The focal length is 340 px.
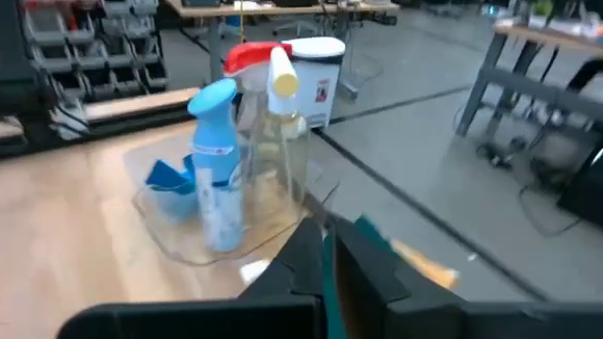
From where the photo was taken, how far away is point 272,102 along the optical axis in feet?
1.259

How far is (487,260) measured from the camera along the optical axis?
1.583m

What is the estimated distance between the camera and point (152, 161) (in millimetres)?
574

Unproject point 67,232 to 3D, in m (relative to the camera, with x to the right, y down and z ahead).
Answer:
(-0.360, 0.096, 0.506)

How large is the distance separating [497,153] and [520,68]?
23.00 inches

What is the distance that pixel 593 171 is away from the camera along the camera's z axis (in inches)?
72.60

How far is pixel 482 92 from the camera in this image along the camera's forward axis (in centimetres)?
238.5

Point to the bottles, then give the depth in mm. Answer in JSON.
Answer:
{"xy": [234, 156], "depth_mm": 405}

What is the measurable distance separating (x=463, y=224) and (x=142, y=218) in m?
1.670

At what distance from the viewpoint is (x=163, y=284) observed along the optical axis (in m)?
0.446

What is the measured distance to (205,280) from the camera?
0.457 meters

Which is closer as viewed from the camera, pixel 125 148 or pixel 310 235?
pixel 310 235

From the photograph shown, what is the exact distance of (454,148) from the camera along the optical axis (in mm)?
2394

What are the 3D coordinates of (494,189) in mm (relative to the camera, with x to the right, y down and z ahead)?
(1166, 123, 2041)

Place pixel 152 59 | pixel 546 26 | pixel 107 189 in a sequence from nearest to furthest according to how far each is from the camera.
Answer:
1. pixel 107 189
2. pixel 546 26
3. pixel 152 59

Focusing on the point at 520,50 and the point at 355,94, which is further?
the point at 355,94

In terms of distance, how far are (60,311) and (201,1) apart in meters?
2.222

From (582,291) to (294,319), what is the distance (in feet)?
6.528
